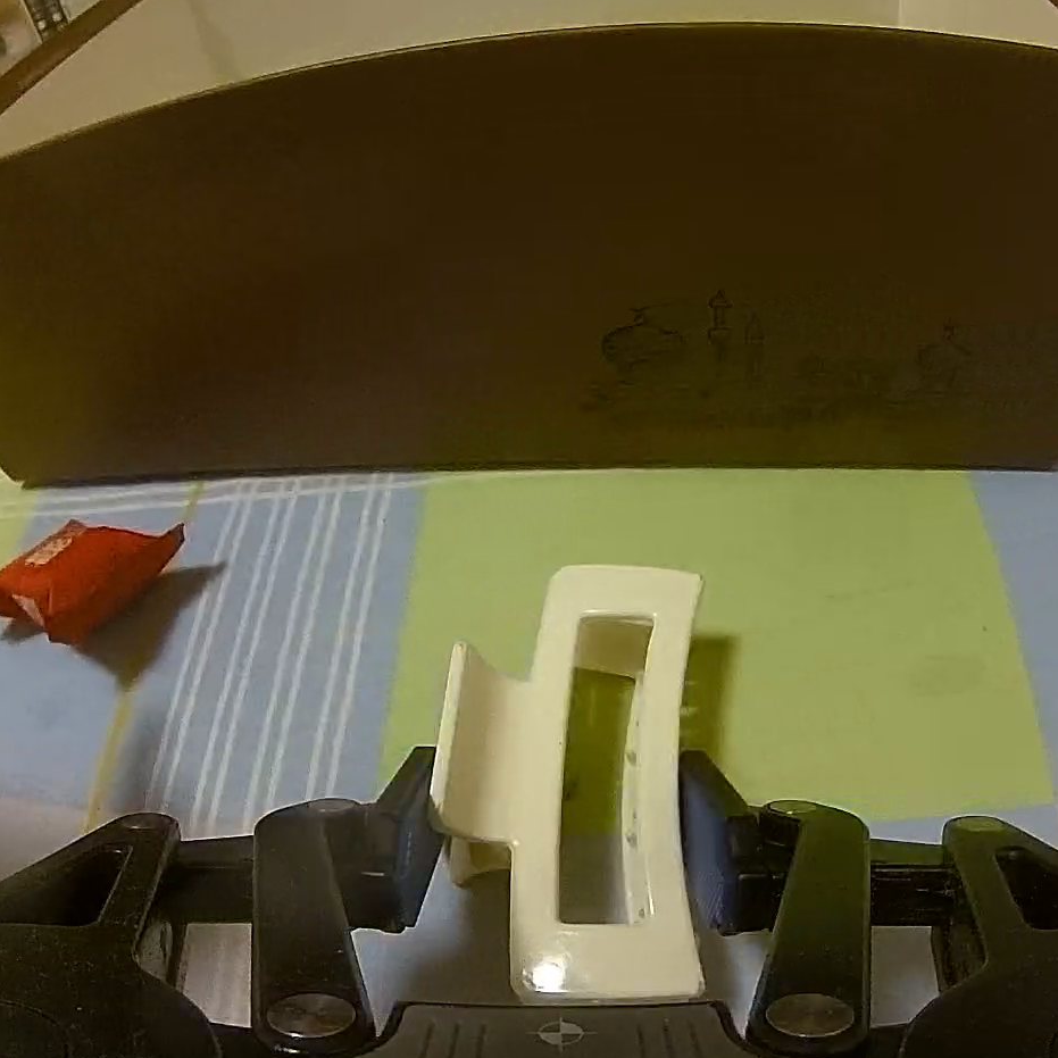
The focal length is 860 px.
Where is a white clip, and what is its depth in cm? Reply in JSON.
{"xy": [501, 736], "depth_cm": 14.0}
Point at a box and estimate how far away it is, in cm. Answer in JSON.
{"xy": [697, 157], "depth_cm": 14.6}
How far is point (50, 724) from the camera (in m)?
0.202
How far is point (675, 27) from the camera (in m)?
0.124
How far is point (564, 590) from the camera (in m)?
0.154
